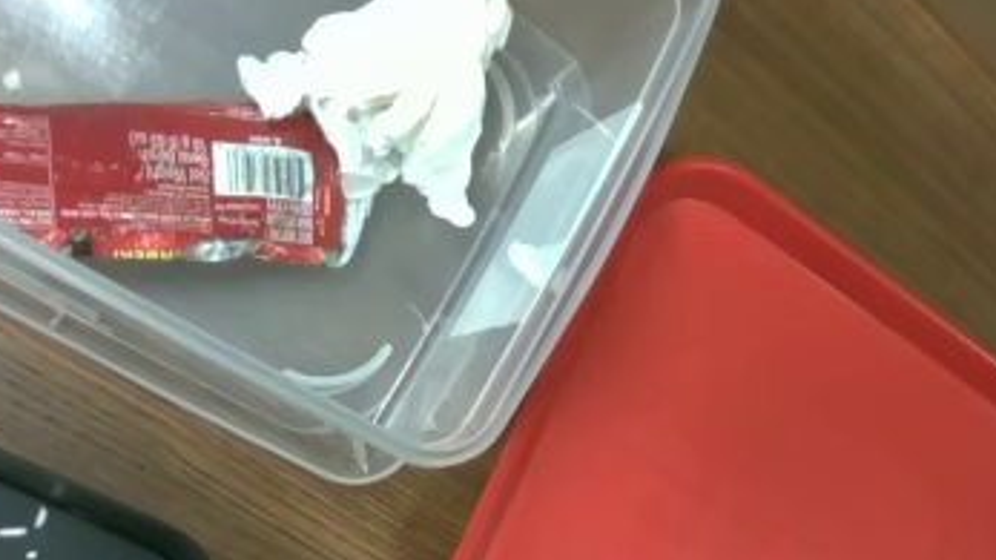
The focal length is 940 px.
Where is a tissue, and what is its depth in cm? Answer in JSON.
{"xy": [386, 78], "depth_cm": 29.9}
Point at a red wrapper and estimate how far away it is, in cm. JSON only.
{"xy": [116, 165], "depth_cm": 27.5}
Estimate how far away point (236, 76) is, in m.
0.317
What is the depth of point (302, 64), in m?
0.293
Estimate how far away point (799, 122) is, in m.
0.429
